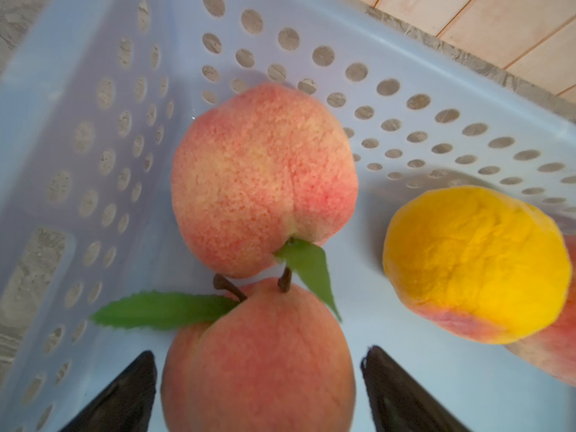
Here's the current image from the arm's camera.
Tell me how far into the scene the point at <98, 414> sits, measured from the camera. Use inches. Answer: 2.3 inches
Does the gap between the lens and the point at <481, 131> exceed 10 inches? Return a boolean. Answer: False
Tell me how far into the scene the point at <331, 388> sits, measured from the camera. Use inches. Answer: 2.8 inches
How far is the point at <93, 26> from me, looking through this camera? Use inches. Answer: 2.3 inches
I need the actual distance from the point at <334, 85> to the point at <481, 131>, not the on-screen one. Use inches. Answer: 2.7 inches
